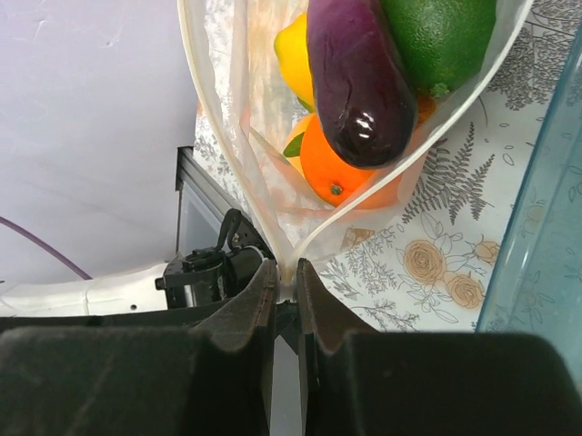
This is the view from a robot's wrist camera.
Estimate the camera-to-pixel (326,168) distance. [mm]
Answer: 218 millimeters or so.
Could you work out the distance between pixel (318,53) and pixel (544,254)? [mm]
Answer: I'd say 199 millimeters.
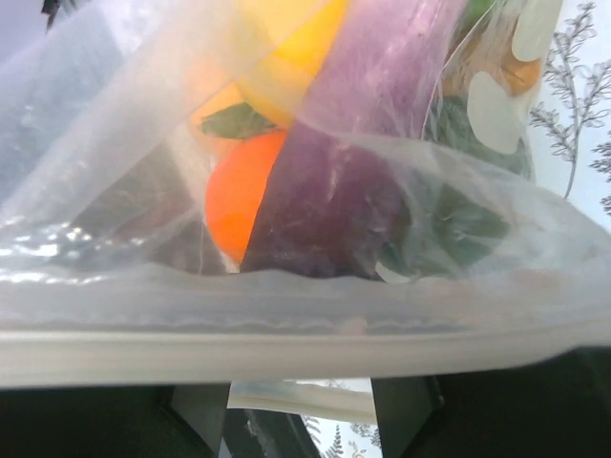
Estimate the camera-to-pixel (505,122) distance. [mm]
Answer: 184 millimeters or so.
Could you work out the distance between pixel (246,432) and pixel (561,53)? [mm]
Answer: I'd say 370 millimeters.
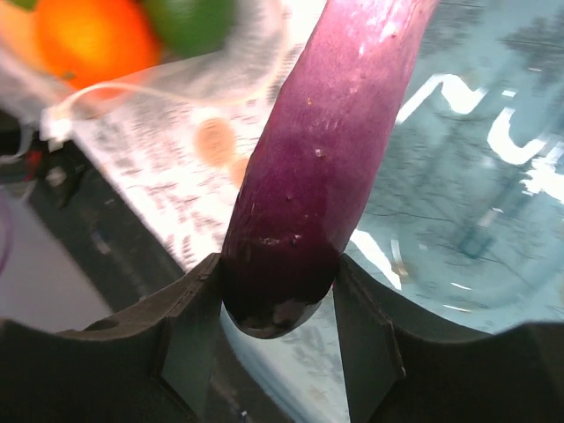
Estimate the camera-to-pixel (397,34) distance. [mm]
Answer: 100 millimeters or so.
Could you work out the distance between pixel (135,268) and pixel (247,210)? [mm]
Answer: I'd say 290 millimeters.
